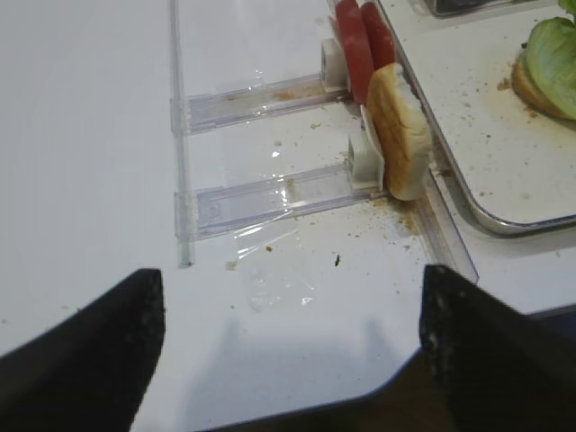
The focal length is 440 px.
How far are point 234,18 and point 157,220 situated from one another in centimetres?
23.9

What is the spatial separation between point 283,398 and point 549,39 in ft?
1.042

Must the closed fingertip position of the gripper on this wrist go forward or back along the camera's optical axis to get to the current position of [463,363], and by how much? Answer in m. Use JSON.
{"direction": "back", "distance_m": 0.026}

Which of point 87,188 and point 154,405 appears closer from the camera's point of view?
point 154,405

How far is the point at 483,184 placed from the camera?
31.3cm

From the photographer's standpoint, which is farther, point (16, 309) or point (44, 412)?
point (16, 309)

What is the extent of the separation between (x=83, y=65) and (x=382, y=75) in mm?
314

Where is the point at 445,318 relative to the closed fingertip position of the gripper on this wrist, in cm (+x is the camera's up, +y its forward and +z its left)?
(-0.1, -1.8, -3.5)

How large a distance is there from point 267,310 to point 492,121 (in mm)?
223

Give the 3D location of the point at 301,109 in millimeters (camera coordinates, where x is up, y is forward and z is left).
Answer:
(73, 375, -10)

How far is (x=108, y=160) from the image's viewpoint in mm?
368

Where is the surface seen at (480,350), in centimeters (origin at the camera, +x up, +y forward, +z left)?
(-3.1, 8.7, -3.7)

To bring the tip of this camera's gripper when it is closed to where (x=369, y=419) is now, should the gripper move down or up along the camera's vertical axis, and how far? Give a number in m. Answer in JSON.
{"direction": "down", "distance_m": 0.096}

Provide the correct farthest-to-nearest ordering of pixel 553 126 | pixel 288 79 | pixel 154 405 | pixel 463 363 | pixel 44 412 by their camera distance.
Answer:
pixel 288 79 > pixel 553 126 > pixel 154 405 > pixel 463 363 > pixel 44 412

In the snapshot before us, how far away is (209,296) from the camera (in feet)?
0.961

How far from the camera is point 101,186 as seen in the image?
0.353 metres

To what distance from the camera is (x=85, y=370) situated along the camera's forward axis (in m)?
0.078

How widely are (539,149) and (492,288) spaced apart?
0.383ft

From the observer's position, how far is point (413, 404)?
0.246 meters

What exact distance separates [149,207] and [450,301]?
277 millimetres

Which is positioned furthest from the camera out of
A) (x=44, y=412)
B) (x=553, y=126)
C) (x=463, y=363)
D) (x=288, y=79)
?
(x=288, y=79)

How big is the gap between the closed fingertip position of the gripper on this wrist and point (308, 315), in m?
0.165

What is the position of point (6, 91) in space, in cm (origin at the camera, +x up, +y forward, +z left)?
(10.0, 43.1, 27.4)

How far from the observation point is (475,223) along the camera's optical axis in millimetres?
300

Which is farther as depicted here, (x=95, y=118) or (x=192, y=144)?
(x=95, y=118)

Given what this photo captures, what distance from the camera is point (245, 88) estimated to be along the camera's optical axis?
1.300 ft

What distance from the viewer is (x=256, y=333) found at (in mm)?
276
